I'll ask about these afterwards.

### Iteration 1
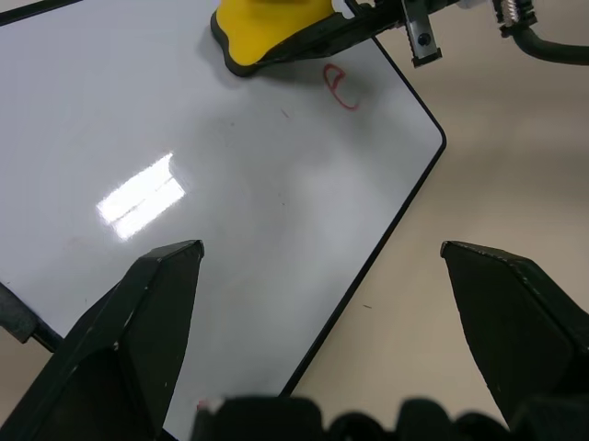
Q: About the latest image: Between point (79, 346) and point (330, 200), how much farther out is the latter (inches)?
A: about 6.1 inches
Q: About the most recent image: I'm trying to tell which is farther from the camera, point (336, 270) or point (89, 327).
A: point (336, 270)

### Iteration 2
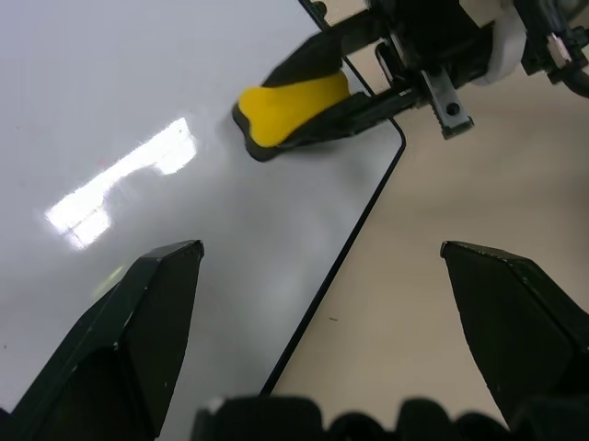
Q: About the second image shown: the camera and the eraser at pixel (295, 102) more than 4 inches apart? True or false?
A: true
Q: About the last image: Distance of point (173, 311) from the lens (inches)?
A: about 3.1 inches
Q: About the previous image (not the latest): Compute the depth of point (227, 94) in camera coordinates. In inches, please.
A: about 7.6 inches
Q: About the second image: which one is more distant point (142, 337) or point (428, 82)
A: point (428, 82)
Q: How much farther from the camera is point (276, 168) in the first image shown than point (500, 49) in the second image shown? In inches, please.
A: 1.9 inches
